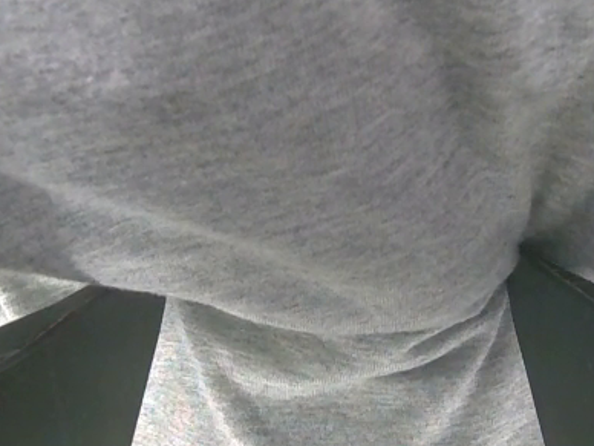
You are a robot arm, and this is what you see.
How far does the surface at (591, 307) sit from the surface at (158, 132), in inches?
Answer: 3.1 in
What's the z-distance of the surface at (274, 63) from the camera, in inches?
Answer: 3.7 in
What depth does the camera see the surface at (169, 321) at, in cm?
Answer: 15.6 cm
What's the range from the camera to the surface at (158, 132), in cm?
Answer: 9.9 cm
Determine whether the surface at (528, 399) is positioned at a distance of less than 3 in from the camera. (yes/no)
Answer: no
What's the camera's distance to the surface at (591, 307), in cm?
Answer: 10.0 cm
